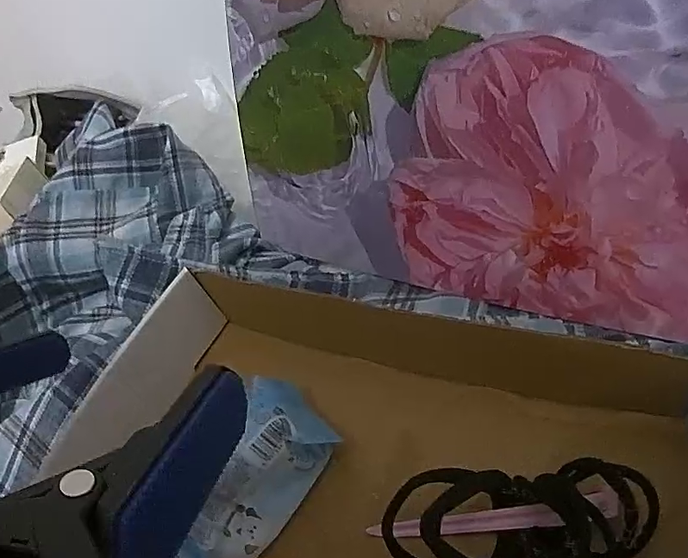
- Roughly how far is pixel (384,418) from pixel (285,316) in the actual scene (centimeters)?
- 6.4 cm
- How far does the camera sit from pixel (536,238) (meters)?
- 0.206 m
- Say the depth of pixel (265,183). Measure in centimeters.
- 30.7 cm
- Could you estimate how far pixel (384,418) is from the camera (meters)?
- 0.205 m
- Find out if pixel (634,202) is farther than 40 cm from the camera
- no
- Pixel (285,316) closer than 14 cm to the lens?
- no
